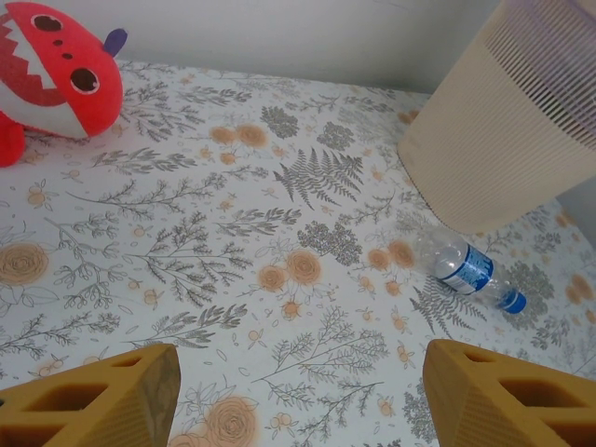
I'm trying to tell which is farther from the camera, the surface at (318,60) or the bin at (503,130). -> the surface at (318,60)
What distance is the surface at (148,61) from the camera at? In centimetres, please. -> 53.3 cm
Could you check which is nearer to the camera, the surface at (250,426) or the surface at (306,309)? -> the surface at (250,426)
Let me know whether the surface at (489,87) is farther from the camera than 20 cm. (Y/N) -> Y
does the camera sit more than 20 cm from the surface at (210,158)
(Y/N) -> Y
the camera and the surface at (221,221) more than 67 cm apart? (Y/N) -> N
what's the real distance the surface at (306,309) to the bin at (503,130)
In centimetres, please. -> 30.9 cm
